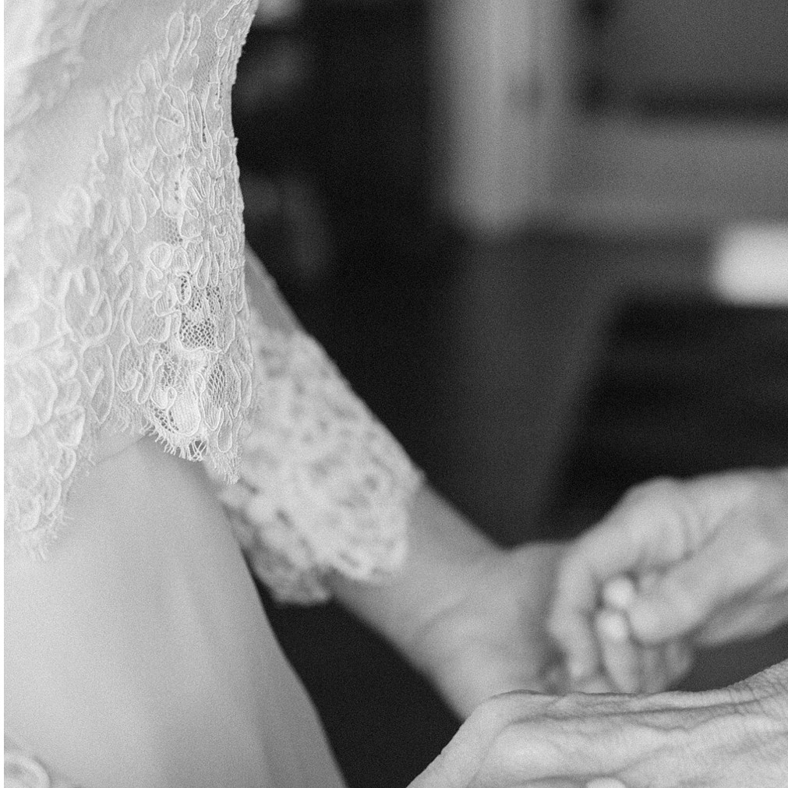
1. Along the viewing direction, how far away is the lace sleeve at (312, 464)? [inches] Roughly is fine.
Roughly 34 in.
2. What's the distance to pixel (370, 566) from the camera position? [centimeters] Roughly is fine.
Somewhere near 89 cm.
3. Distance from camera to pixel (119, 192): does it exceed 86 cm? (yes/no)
no
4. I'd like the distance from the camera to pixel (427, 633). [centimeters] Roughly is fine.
I'd say 92 cm.
